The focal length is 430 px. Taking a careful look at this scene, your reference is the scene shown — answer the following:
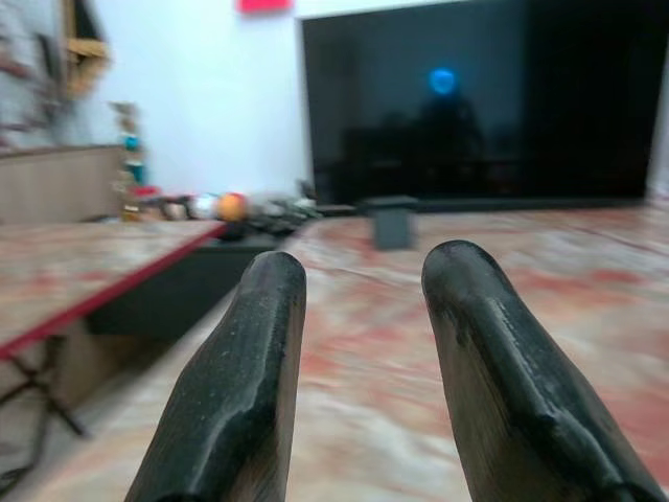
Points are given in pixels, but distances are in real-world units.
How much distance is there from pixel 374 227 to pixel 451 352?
58.7cm

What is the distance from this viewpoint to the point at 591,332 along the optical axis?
381 mm

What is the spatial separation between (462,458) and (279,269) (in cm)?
5.4

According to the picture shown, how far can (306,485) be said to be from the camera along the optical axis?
245 mm

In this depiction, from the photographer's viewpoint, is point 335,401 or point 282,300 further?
point 335,401

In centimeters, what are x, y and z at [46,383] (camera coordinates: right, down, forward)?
(-65.2, 30.3, 93.7)

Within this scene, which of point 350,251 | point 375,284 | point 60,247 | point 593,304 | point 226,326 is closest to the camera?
point 226,326

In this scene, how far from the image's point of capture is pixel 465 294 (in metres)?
0.080

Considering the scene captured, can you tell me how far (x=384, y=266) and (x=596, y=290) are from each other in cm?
25.7

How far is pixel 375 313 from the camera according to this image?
453mm

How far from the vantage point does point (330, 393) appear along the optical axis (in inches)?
12.84

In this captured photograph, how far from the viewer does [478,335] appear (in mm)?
69

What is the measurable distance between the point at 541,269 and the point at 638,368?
0.223 metres

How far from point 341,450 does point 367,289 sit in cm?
26.4

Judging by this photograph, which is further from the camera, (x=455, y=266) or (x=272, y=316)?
(x=455, y=266)

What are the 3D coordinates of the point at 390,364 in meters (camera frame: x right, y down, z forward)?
(0.044, 0.099, 0.357)

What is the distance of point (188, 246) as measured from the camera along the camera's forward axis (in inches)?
32.73

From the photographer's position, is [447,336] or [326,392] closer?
[447,336]

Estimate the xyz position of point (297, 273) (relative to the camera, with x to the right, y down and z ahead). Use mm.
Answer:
(-9, 6, 97)

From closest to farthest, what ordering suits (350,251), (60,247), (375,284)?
(375,284) < (350,251) < (60,247)

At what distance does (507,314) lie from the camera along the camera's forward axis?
70mm

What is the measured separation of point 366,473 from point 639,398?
0.199 meters

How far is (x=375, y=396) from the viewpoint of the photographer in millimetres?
318
